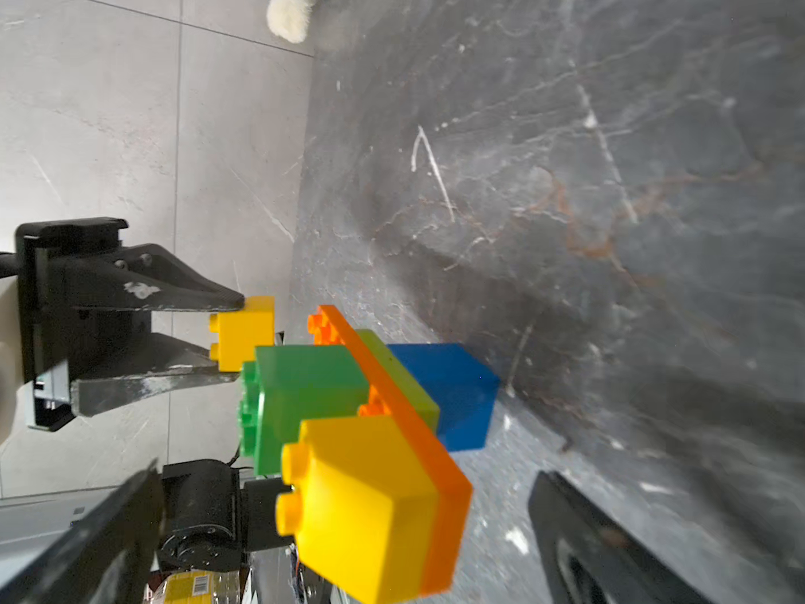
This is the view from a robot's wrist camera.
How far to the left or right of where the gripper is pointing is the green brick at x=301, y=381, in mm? 19mm left
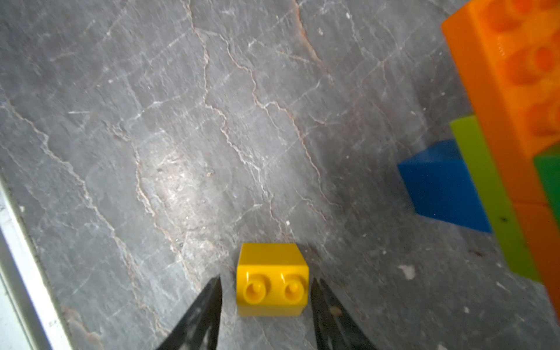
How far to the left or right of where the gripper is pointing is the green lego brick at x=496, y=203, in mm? 82mm right
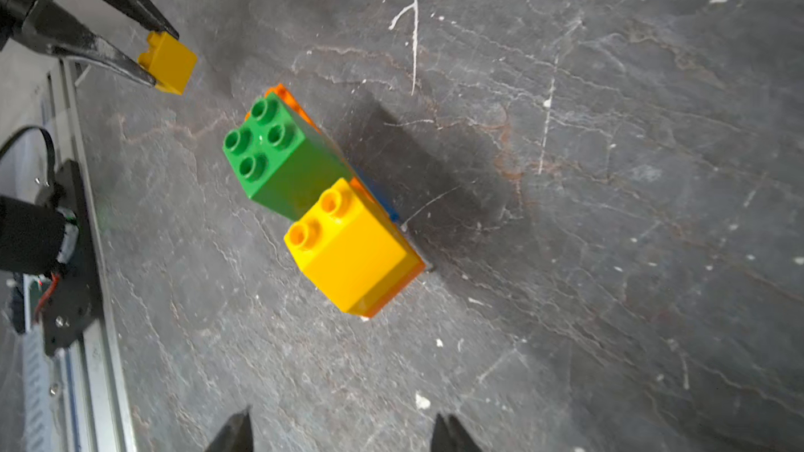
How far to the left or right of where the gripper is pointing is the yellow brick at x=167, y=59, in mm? 135mm left
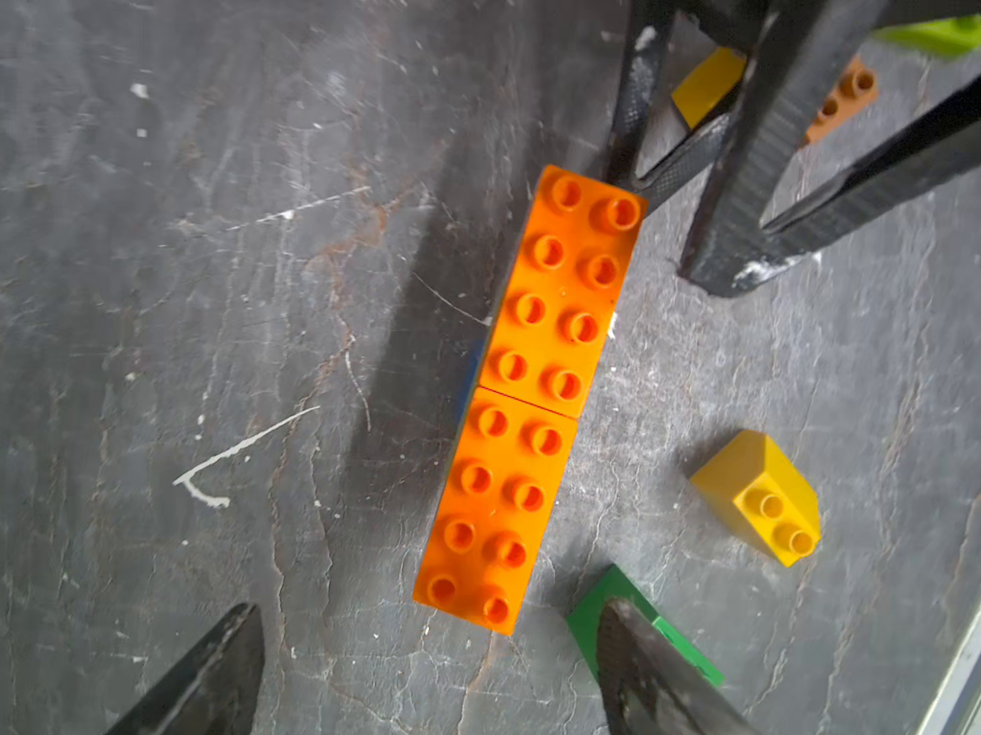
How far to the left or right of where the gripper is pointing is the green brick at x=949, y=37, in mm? 214mm right
